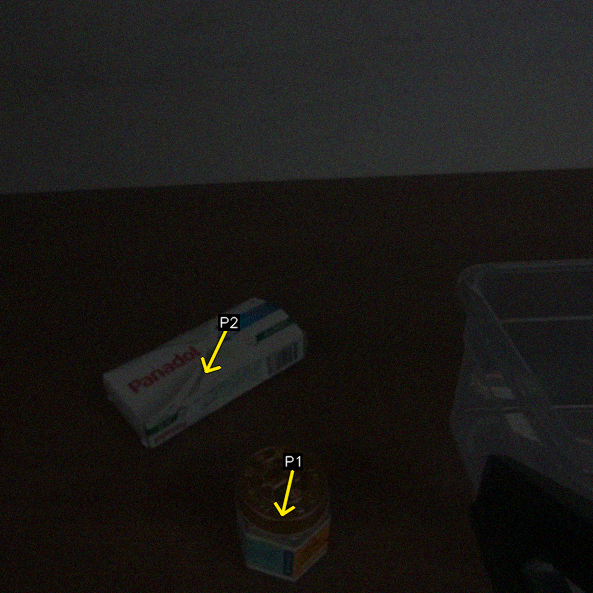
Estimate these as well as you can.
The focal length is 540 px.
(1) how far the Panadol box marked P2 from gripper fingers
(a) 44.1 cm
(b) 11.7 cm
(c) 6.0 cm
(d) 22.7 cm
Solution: (d)
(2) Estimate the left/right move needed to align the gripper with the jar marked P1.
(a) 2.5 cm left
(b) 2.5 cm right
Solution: (b)
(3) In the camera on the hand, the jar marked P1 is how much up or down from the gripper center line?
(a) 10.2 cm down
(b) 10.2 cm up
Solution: (a)
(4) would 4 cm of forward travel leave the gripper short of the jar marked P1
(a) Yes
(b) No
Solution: (a)
